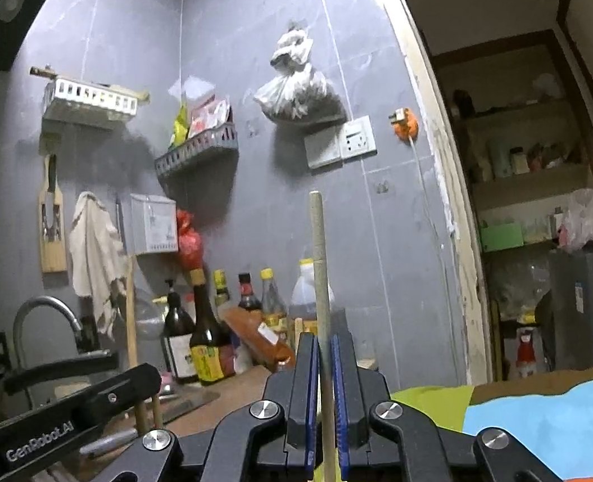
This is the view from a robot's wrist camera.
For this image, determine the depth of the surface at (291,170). 854 mm.
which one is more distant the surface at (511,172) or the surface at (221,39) The surface at (511,172).
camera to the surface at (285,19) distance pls 865 mm.
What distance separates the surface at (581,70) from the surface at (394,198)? 1630 mm.
